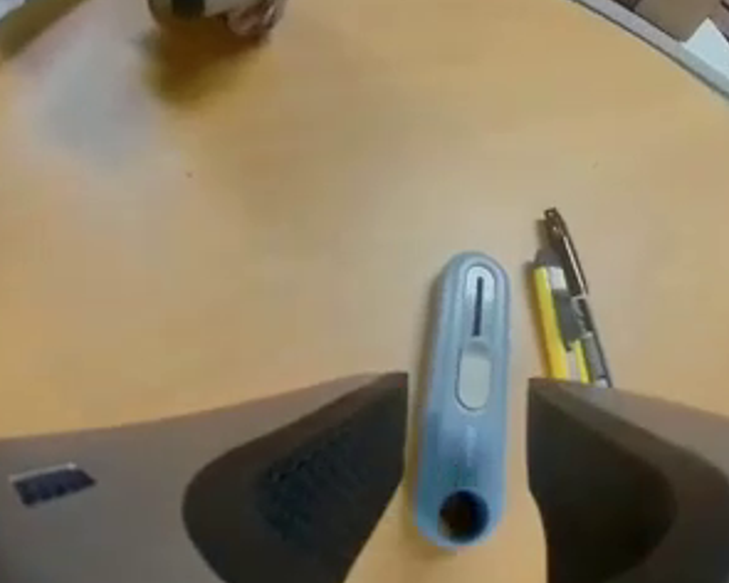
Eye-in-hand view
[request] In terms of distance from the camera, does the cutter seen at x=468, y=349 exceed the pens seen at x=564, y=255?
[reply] no
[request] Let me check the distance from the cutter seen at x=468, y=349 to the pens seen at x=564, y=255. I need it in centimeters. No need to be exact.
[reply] around 8 cm
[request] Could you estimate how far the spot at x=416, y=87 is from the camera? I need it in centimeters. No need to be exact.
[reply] around 23 cm
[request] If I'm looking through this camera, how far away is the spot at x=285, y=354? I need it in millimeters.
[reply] around 155 mm
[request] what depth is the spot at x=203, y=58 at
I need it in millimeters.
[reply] around 204 mm
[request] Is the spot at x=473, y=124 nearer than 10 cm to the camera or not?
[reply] no
